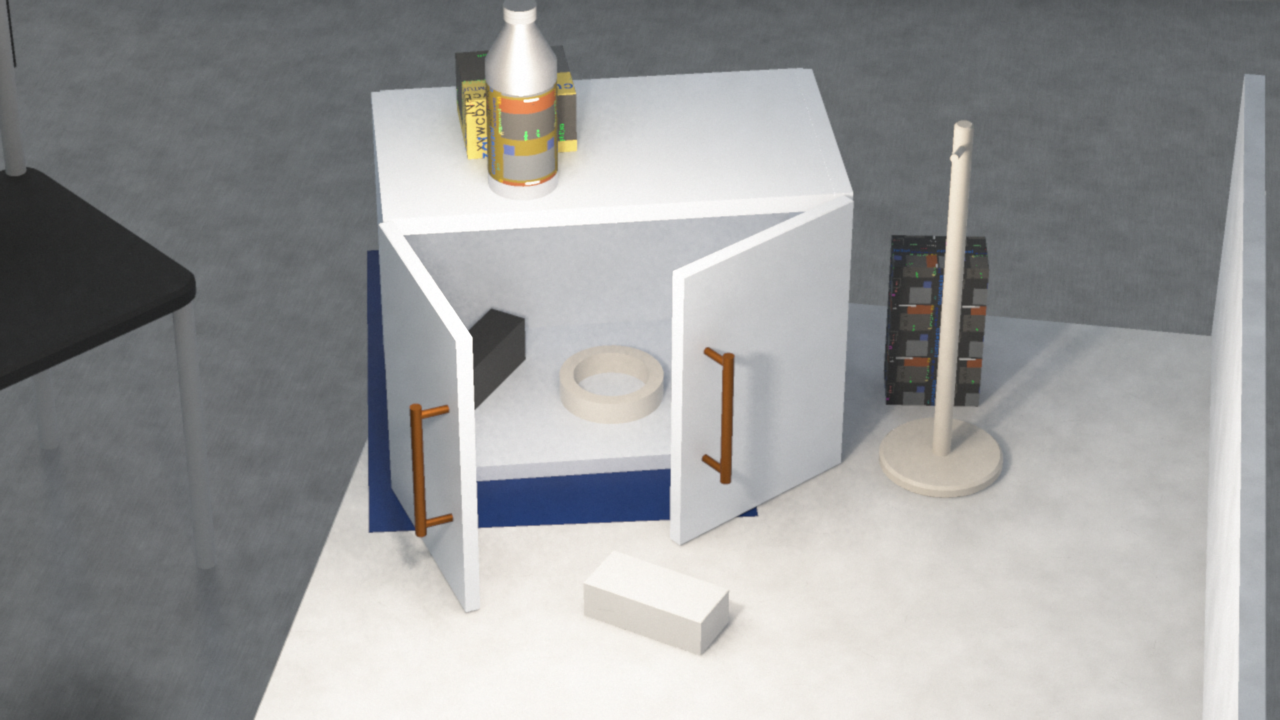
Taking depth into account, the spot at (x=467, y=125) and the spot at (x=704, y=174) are 0.2 m apart.
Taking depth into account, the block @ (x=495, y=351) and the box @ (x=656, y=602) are 0.4 m apart.
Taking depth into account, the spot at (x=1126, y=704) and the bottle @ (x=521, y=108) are 0.8 m apart.
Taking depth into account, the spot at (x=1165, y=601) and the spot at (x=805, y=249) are 0.5 m apart.
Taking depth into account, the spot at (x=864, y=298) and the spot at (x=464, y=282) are 1.8 m apart.
